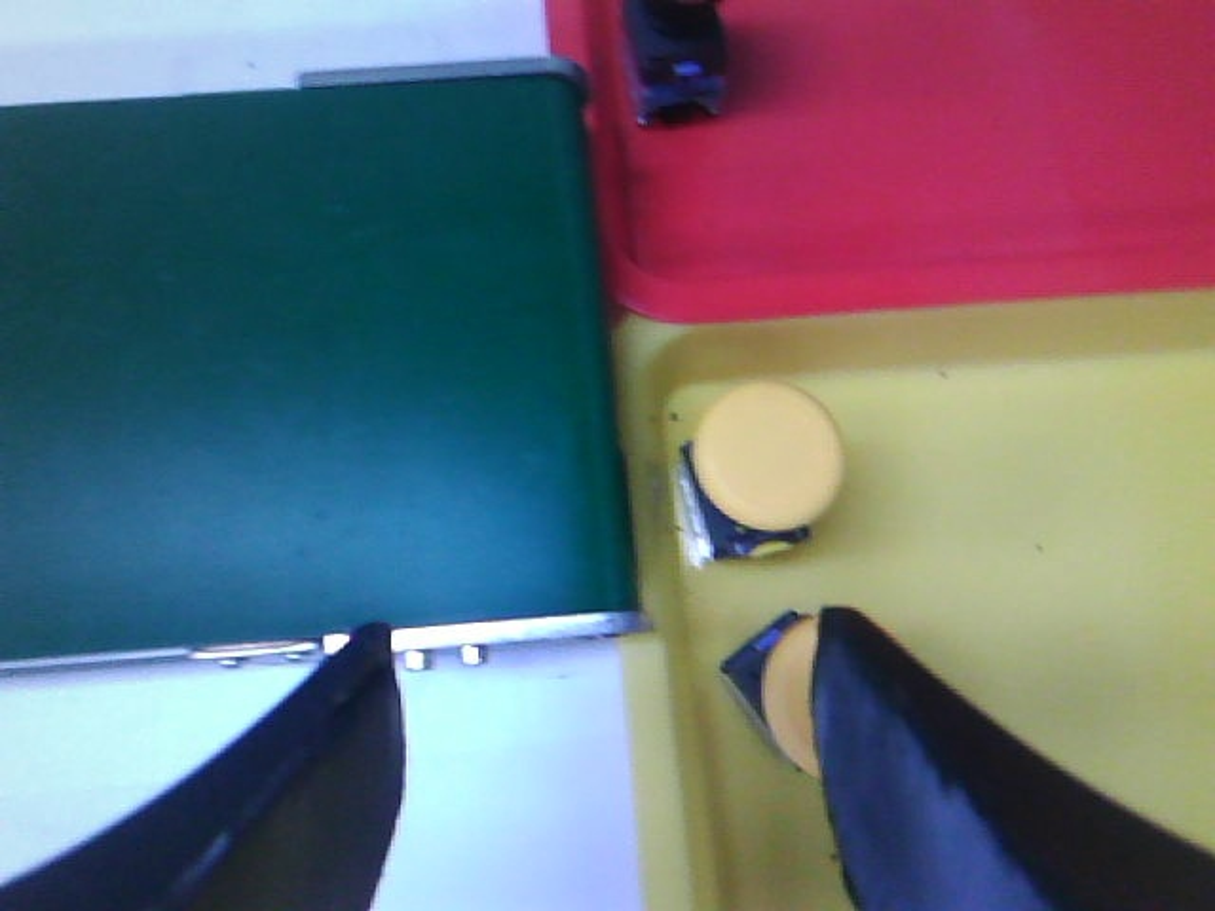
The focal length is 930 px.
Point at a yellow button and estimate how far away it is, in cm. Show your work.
Location: (766, 446)
Endpoints: (693, 456), (841, 456)
Apparent size = 841 - 693 = 148 px
True size: about 3.7 cm
Distance = focal length * true size / apparent size = 930 * 3.7 / 148 = 23.2 cm
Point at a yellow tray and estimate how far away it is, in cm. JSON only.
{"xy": [1022, 517], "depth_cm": 30.5}
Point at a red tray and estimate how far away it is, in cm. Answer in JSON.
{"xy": [904, 152], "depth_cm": 33.8}
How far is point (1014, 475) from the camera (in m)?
0.309
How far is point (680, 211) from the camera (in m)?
0.329
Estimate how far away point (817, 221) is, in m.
0.330
